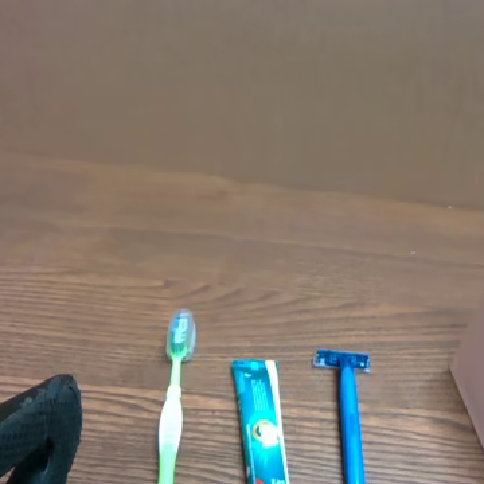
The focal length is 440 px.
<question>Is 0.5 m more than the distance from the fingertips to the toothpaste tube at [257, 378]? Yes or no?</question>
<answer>Yes.</answer>
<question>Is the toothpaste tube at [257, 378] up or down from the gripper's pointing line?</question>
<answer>Down.</answer>
